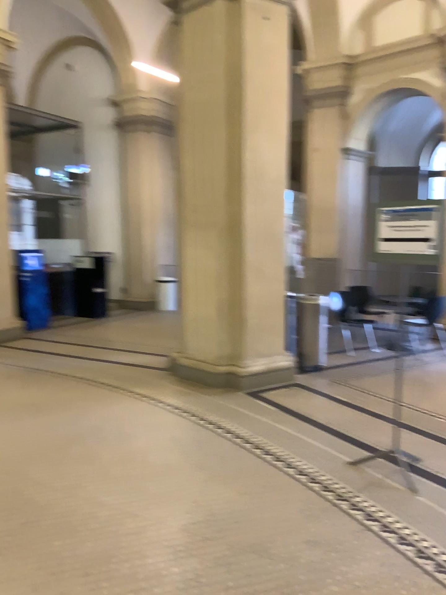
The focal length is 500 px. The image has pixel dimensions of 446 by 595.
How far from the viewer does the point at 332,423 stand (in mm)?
4219

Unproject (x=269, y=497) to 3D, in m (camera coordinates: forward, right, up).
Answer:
(3.02, 0.29, -1.25)

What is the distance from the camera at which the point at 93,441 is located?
3838 mm

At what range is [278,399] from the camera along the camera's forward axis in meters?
4.84

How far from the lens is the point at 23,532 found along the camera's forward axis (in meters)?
2.67

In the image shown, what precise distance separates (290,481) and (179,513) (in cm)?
79

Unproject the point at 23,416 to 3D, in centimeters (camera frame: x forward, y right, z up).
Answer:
(437, -175, -110)

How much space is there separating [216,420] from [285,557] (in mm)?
1877

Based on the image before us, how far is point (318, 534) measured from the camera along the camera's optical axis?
265cm

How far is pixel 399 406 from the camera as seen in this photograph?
15.0ft

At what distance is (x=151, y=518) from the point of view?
2795 millimetres

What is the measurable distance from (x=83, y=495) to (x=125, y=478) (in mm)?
296

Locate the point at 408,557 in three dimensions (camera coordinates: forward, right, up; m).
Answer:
(2.45, 0.92, -1.31)

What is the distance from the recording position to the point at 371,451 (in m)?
3.68

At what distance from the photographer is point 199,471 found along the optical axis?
132 inches
